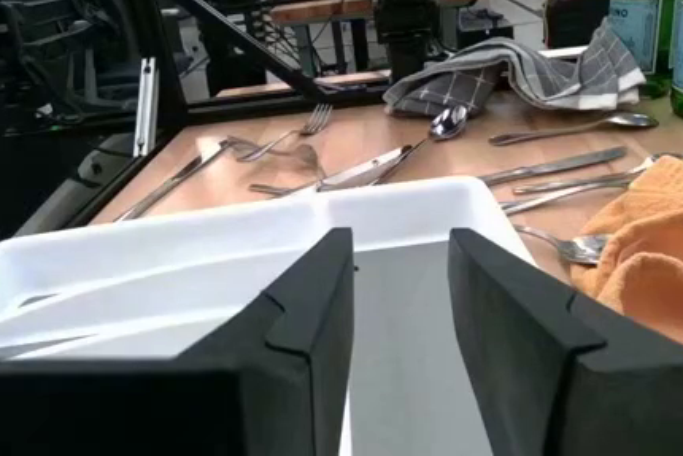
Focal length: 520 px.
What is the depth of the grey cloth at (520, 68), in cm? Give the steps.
Real size ≈ 24.4 cm
Edges: (420, 72), (636, 64)
Apparent size = √((636 - 420)² + (72 - 64)²) = 216 px
Depth = focal length × real size / apparent size = 520 × 24.4 / 216 = 58.7 cm
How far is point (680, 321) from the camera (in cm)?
21.7
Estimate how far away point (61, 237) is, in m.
0.398
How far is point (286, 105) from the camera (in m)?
0.750
